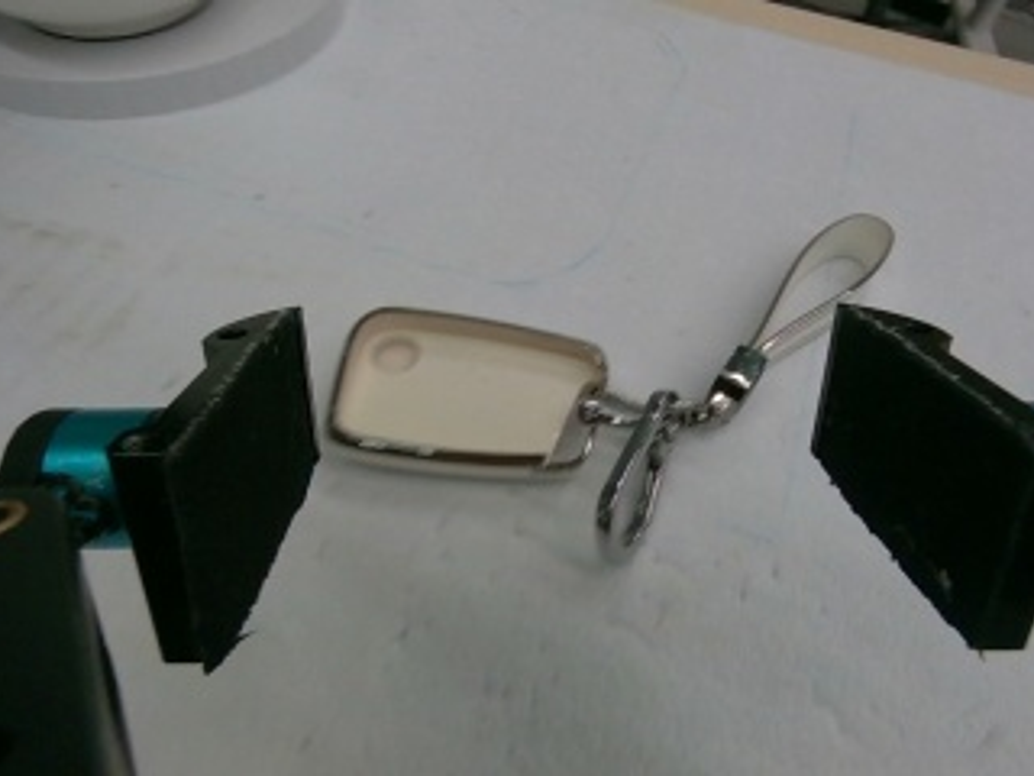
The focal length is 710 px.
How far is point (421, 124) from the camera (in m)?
0.263
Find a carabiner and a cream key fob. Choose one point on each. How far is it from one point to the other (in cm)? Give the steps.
Carabiner: pixel (634, 470), depth ≈ 16.4 cm
Cream key fob: pixel (463, 396), depth ≈ 17.5 cm
Gap across the image ≈ 4.4 cm
Depth gap = 17.5 - 16.4 = 1.1 cm
Distance = sqrt(gap across the image^2 + depth gap^2) = sqrt(4.4^2 + 1.1^2) = 4.5 cm
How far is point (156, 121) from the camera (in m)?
0.258
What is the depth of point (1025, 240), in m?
0.240
